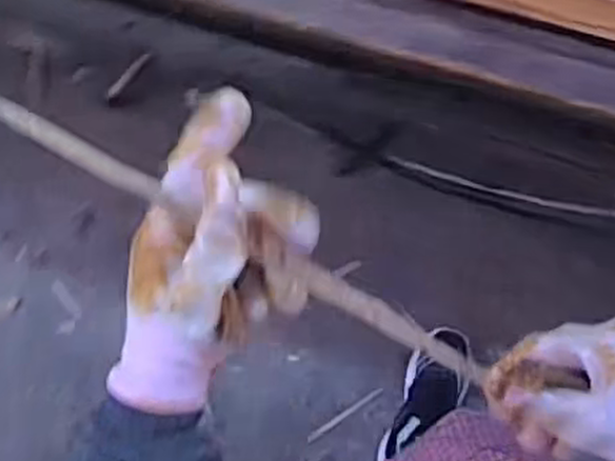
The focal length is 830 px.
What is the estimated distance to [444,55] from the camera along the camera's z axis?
76.0 centimetres

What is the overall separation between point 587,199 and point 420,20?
69.7cm

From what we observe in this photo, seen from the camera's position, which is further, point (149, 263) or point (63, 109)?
point (63, 109)

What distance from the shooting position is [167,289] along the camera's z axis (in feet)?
1.39

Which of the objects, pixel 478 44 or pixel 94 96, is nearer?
pixel 478 44

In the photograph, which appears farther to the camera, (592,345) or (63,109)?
(63,109)

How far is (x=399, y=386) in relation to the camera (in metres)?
1.39

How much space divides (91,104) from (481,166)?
2.186ft

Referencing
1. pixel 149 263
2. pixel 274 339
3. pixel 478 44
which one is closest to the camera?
pixel 149 263

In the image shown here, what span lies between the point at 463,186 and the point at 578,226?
0.20 meters

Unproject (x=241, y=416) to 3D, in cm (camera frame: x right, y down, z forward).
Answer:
(-11.6, 32.8, 146.3)

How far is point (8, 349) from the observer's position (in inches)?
60.97

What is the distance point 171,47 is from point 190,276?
0.79m

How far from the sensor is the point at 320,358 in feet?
4.71

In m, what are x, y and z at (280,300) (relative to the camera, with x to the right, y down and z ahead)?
(-0.015, 0.038, 0.451)

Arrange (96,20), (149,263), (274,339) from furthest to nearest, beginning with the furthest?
(274,339)
(96,20)
(149,263)

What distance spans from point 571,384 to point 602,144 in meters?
0.90

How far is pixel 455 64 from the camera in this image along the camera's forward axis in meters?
0.77

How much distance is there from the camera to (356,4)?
2.534 feet

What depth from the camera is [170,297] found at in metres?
0.42

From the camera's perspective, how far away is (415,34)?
2.517 feet

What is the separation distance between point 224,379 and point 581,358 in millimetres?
1061

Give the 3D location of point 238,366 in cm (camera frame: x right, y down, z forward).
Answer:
(-12.2, 24.1, 146.5)
